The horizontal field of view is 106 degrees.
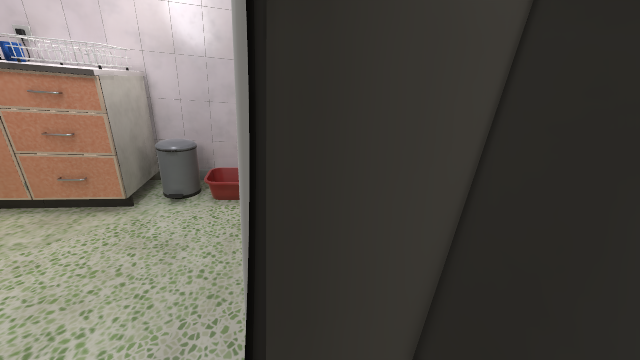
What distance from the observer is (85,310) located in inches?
34.94

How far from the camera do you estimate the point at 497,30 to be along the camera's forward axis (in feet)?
0.502

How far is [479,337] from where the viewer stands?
18.7 cm

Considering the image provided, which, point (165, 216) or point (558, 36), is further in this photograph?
point (165, 216)

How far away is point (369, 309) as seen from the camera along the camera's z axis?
0.229m

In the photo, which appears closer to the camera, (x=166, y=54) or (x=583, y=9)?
(x=583, y=9)

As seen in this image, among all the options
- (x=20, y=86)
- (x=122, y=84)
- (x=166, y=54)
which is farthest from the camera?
(x=166, y=54)

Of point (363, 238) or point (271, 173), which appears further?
point (363, 238)

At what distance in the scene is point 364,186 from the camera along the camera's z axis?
17.7 cm

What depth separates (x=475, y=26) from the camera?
0.150 m

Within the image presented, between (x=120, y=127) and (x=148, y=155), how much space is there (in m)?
0.367

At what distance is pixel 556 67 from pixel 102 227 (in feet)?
5.962

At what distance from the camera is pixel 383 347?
0.256 metres

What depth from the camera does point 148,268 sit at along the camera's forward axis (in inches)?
43.18

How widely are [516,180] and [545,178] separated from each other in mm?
17

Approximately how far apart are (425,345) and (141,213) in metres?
1.733

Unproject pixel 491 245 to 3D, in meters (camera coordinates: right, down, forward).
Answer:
(0.124, 0.047, 0.178)

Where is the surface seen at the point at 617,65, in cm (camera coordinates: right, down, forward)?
(13.8, -5.3, 11.4)

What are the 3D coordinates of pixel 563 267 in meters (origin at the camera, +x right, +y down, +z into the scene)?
(0.133, 0.048, 0.134)

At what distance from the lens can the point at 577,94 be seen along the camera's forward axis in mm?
129

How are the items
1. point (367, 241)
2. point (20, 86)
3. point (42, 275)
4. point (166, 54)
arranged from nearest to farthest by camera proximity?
point (367, 241), point (42, 275), point (20, 86), point (166, 54)

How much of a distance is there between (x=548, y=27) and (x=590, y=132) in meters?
0.067

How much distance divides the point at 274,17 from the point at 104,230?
1.684 meters
